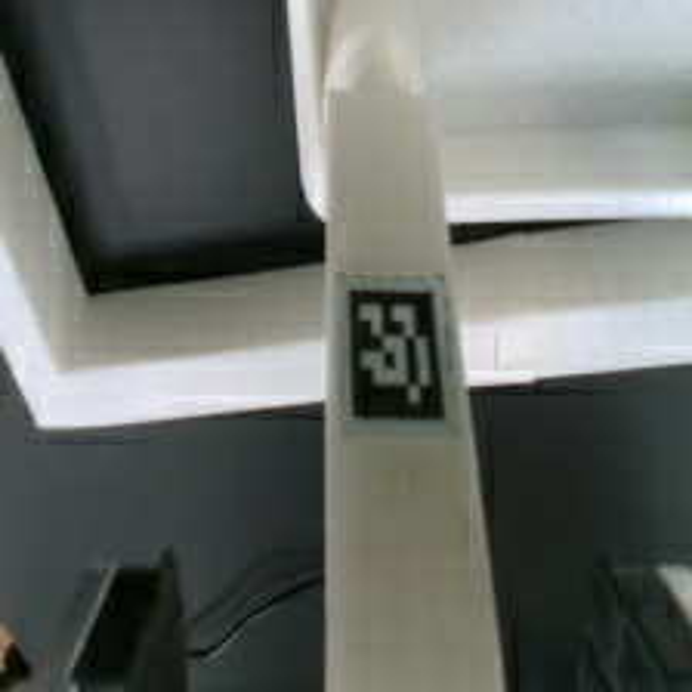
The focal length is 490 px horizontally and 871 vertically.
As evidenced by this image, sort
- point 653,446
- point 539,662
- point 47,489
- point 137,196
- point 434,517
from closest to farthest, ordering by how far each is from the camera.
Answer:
point 434,517 → point 137,196 → point 653,446 → point 47,489 → point 539,662

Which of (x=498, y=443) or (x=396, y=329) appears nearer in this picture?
(x=396, y=329)

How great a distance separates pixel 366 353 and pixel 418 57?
0.091 m

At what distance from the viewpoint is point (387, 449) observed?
102 mm

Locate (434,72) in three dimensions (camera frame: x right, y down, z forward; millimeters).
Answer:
(32, -57, 185)

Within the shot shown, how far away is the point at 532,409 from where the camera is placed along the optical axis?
0.255m

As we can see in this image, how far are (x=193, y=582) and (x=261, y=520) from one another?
6.4 cm

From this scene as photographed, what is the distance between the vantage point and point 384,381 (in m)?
0.108

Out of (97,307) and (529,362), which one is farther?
(97,307)

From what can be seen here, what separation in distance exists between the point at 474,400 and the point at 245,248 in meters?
0.124

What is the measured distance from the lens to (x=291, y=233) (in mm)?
218

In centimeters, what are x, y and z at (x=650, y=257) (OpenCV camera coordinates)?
(12.1, -1.9, 19.7)

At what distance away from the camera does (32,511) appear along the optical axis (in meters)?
0.303

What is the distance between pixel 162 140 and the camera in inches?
7.95

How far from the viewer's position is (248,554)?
1.030 ft

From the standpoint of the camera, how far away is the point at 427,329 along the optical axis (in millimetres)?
113

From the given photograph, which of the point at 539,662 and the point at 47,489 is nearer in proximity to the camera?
the point at 47,489

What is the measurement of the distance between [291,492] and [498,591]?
0.143 m

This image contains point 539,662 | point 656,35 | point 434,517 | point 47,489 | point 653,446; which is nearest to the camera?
point 434,517

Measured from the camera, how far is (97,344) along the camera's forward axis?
0.720ft

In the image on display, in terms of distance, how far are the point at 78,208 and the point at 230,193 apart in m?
0.068

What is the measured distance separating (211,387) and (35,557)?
7.65 inches

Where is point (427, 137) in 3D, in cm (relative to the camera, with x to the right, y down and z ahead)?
(2.1, -3.2, 13.6)
